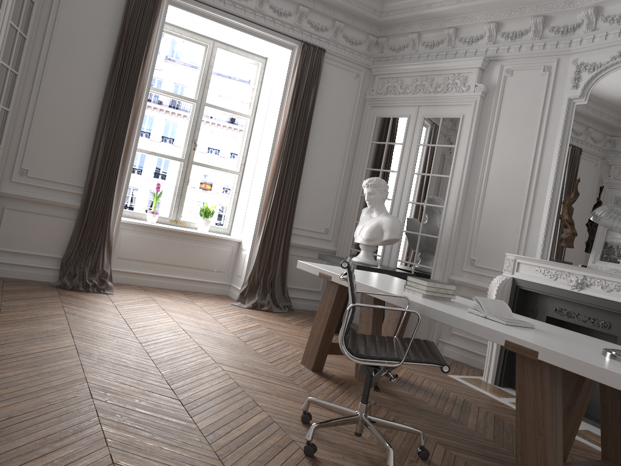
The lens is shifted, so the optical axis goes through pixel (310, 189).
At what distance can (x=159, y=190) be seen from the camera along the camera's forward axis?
6154 mm

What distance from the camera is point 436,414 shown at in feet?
11.5

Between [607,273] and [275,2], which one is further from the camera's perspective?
[275,2]

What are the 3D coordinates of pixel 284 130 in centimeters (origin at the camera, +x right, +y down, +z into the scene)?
(-31, -68, 622)

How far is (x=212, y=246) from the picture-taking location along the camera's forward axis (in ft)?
20.8

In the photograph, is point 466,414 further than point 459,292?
No

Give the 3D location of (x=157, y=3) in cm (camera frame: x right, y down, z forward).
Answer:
(-156, -189, 547)

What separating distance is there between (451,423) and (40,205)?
411 cm

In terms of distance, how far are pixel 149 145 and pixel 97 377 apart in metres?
6.56

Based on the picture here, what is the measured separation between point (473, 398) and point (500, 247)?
172 cm

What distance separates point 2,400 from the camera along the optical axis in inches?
96.2

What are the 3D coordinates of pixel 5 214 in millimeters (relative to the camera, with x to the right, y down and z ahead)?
(-2837, 233, 4991)

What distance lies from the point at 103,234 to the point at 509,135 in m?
4.20

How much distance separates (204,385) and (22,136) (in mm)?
3233

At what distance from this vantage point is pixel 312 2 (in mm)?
6316

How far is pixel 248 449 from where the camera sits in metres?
2.45

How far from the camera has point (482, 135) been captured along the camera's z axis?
5.65m

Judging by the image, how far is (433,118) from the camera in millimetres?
6044

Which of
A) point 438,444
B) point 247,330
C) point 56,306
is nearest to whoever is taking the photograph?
point 438,444

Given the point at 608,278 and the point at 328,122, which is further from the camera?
the point at 328,122

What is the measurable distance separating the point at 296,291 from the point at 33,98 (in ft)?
11.6

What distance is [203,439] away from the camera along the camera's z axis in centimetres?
245

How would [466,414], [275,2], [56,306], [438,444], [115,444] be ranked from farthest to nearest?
[275,2]
[56,306]
[466,414]
[438,444]
[115,444]
